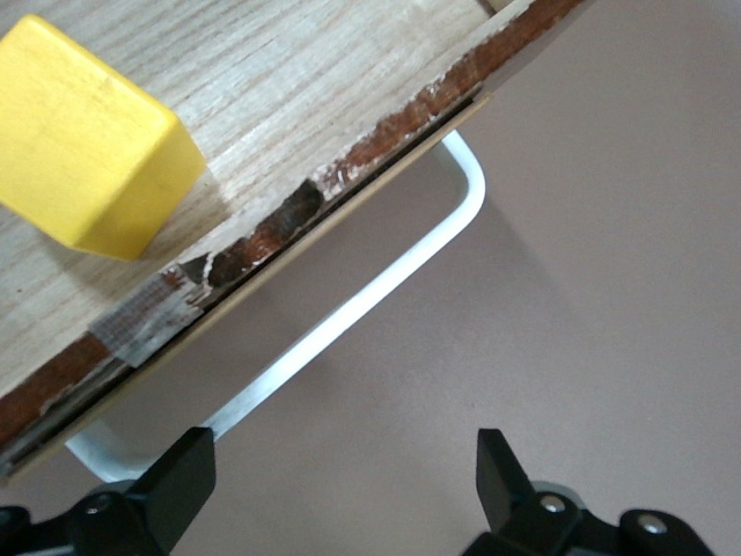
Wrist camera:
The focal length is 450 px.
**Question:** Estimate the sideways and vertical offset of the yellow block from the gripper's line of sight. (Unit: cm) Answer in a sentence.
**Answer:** The in-plane displacement between the gripper axis and the yellow block amounts to 6.6cm to the left and 9.9cm up.

